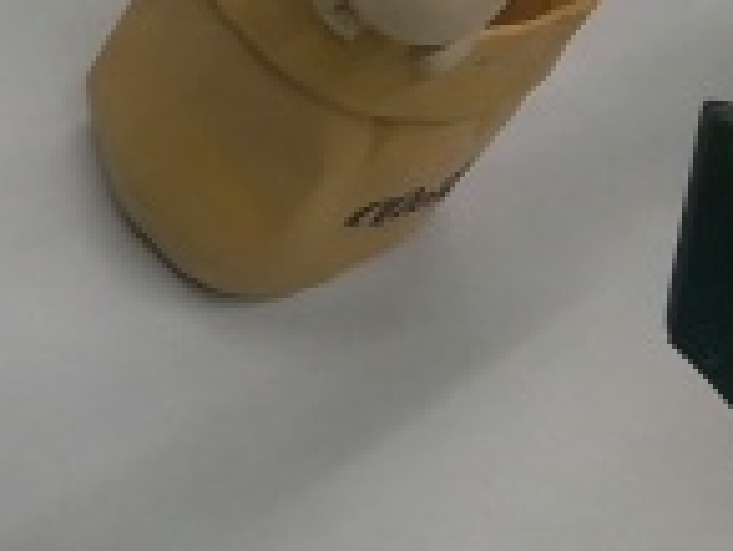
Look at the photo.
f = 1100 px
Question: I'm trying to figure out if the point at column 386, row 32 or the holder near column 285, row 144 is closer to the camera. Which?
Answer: The point at column 386, row 32

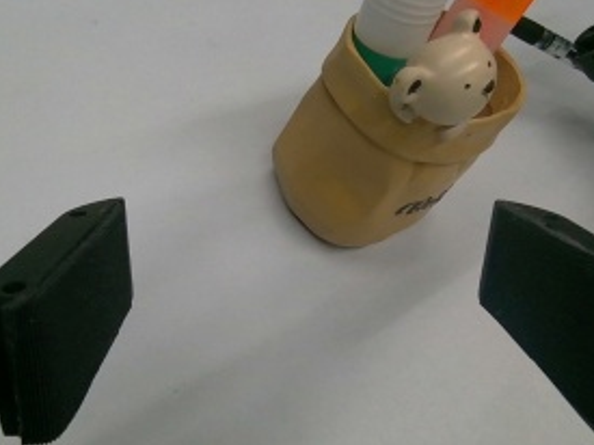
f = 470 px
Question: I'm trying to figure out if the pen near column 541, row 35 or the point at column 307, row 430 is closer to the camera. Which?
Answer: The point at column 307, row 430

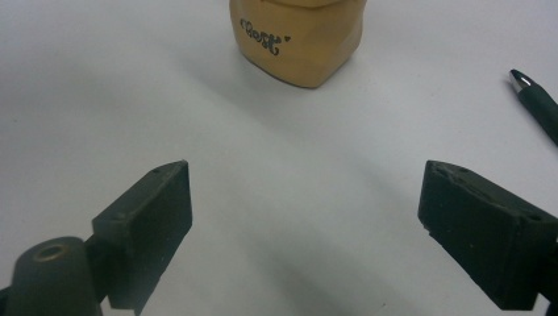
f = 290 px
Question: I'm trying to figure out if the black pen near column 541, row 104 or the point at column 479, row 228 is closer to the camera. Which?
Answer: The point at column 479, row 228

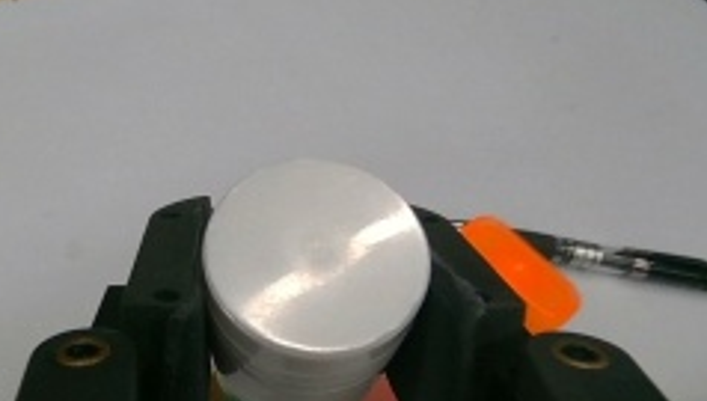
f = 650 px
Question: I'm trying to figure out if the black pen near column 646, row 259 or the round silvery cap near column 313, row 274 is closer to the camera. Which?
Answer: The round silvery cap

